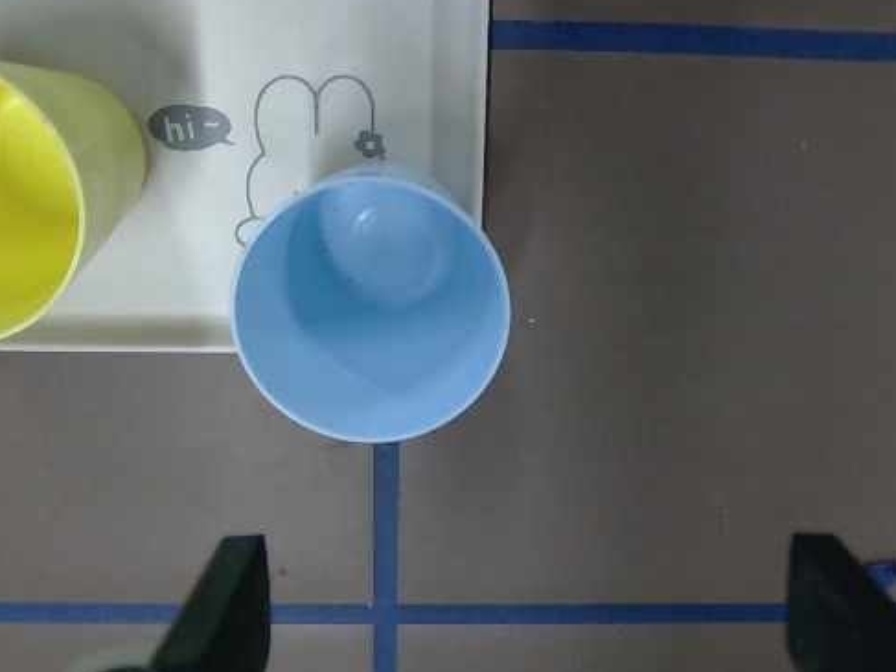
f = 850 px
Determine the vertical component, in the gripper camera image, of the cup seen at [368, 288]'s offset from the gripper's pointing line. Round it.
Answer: Looks like 2cm up.
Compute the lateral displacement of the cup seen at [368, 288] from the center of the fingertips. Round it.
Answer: Should be 5cm left.
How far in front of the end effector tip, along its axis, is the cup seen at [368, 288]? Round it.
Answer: 16cm more.
